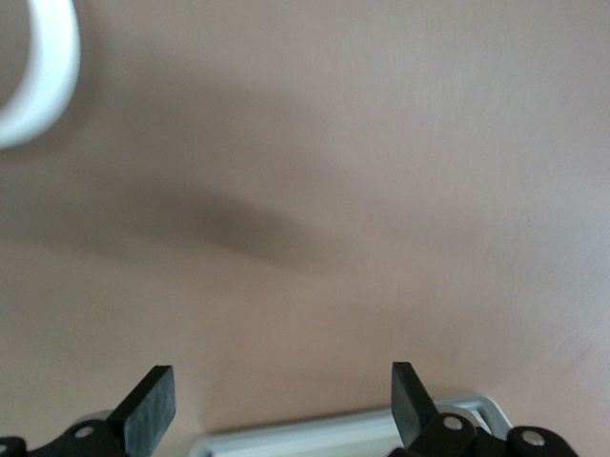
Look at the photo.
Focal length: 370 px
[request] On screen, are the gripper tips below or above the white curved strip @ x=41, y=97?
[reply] Below
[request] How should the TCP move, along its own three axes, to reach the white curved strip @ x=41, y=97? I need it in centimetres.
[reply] left: 14.3; up: 13.6; forward: 5.8
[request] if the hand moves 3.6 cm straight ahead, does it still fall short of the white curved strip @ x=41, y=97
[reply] Yep
